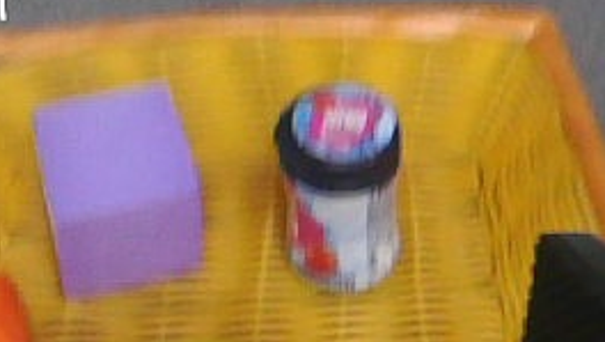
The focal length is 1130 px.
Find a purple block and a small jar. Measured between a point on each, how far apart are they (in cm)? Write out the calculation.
Purple block: pixel (122, 189), depth ≈ 44.0 cm
Small jar: pixel (338, 136), depth ≈ 43.2 cm
Offset across the image ≈ 8.6 cm
Depth offset = 44.0 − 43.2 = 0.8 cm
Distance = √(offset across the image² + depth offset²) = √(8.6² + 0.8²) = 8.6 cm
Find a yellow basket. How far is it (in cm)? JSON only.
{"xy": [505, 166], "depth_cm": 49.1}
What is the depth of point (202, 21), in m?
0.519
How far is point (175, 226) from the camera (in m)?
0.448
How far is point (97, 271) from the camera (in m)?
0.457
